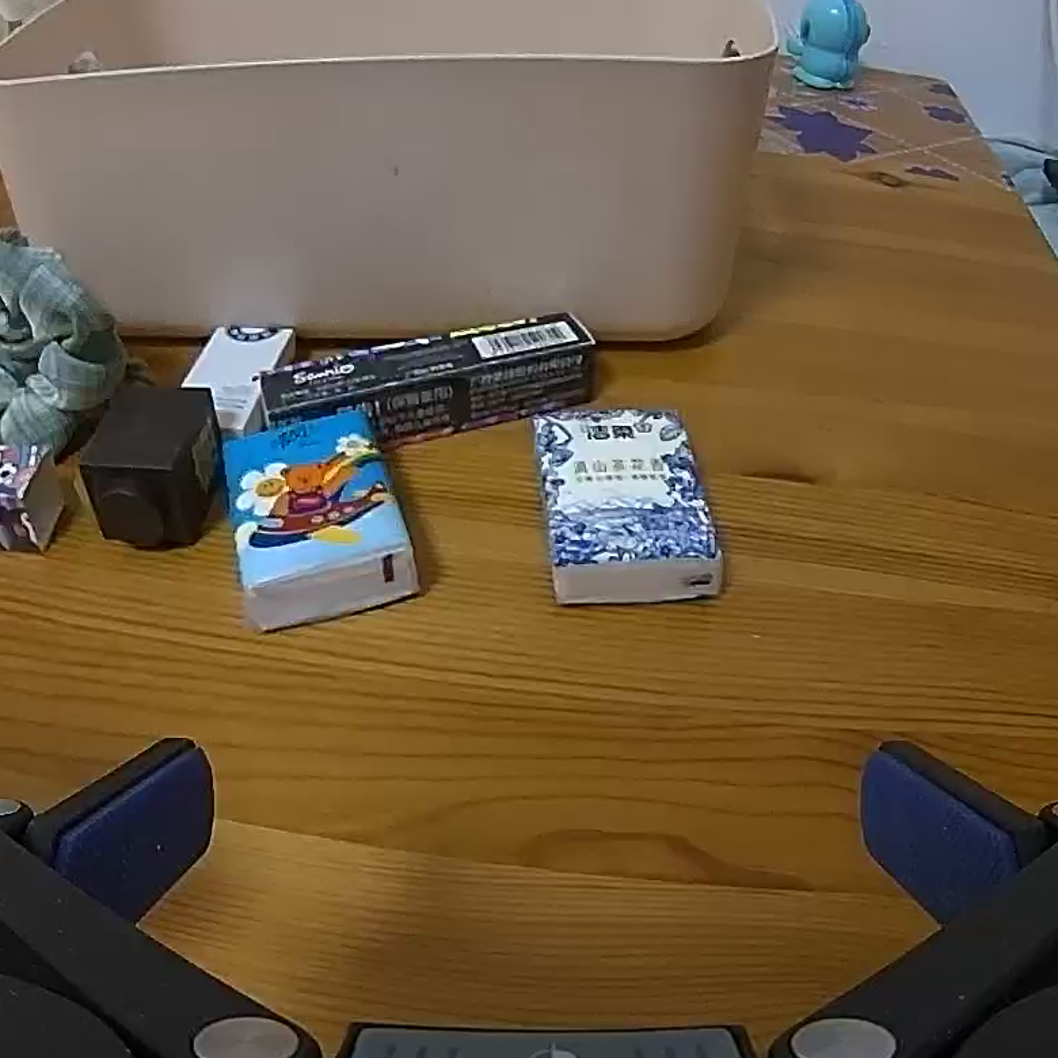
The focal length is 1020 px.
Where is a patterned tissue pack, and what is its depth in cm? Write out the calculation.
Position in the image: (625, 505)
Edges: (544, 517), (705, 497)
Span in the image = sqrt((705 - 544)**2 + (517 - 497)**2) = 162 px
Actual span ~ 4.8 cm
Distance from the camera = focal length * actual span / span in the image = 1020 * 4.8 / 162 = 30.2 cm
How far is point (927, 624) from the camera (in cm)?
28.8
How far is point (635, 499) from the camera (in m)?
0.29
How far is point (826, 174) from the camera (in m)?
0.52
